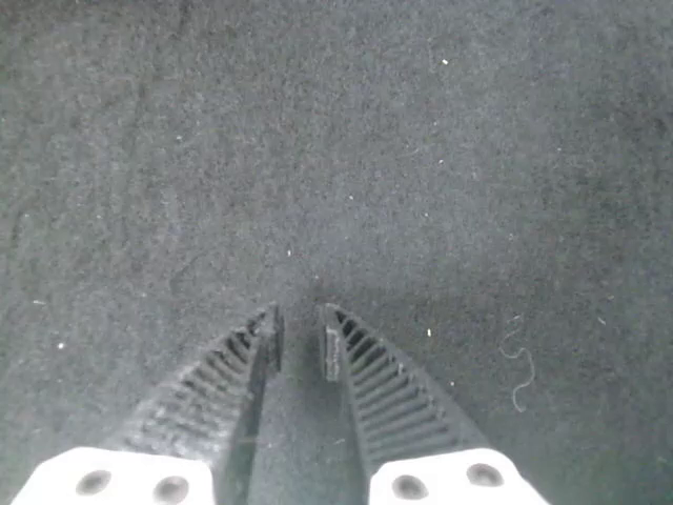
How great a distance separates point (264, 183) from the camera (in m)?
0.155

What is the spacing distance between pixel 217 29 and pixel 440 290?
0.369ft

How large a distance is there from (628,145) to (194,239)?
145 millimetres

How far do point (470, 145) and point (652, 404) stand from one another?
0.325ft

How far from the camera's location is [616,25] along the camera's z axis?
0.160 m

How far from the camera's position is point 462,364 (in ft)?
0.493

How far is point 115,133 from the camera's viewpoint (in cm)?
15.6

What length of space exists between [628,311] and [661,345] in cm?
1.5

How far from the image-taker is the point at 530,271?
0.153 metres

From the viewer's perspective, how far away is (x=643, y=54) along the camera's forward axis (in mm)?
160

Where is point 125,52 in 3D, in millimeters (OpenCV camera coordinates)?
(-68, -64, 158)

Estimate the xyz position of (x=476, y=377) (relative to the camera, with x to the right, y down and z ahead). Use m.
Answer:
(0.046, 0.041, 0.150)

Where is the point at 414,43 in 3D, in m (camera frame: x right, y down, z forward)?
(0.028, -0.067, 0.159)

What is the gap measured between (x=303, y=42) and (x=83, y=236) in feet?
0.312

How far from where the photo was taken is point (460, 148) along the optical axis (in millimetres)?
156

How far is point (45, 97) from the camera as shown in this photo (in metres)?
0.157

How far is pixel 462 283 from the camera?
0.500 feet

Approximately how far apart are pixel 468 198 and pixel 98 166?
120mm
